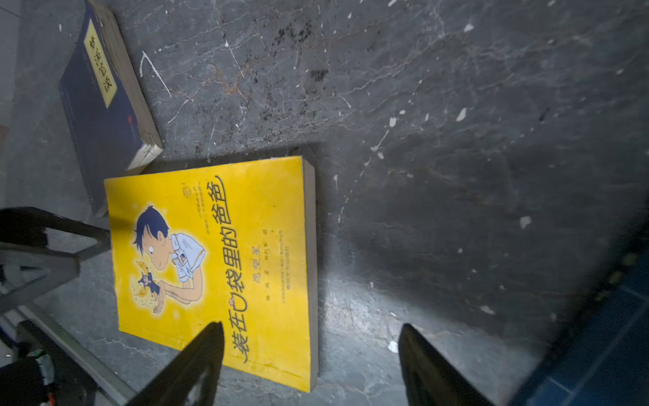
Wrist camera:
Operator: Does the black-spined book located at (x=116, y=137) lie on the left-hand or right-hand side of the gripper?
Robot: For the black-spined book located at (x=116, y=137), it's left.
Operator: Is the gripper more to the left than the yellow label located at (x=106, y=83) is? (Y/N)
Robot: N
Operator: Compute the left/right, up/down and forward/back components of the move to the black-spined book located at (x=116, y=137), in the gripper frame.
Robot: Shift 199 mm left, 39 mm up and 183 mm forward.
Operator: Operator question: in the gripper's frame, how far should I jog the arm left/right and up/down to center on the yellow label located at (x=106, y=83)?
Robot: Aligning the claw with the yellow label located at (x=106, y=83) in the gripper's own frame takes 214 mm left and 86 mm up.
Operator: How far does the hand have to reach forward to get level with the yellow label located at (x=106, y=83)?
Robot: Roughly 214 mm.
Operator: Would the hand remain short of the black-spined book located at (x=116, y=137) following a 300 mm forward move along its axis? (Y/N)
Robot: N
